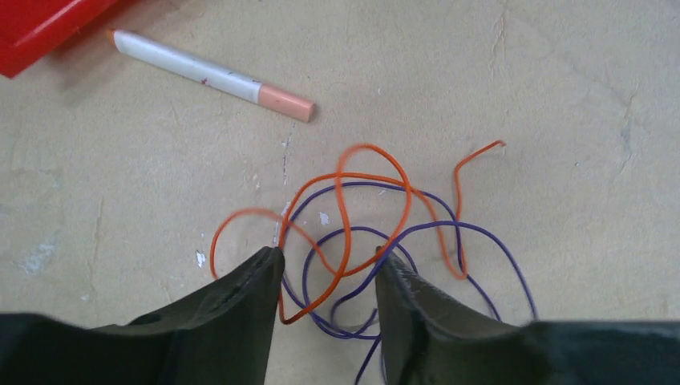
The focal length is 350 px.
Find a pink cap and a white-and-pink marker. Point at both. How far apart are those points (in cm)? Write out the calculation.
Pink cap: at (277, 99), depth ≈ 19.1 cm
White-and-pink marker: at (199, 70), depth ≈ 19.1 cm
Difference in the image plane ≈ 4.6 cm
Depth difference = 19.1 − 19.1 = 0.0 cm
Total distance = √(difference in the image plane² + depth difference²) = √(4.6² + 0.0²) = 4.6 cm
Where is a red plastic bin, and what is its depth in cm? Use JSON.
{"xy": [38, 22], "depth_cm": 16.5}
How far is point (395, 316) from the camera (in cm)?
9.3
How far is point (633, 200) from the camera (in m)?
0.202
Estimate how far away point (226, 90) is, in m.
0.194
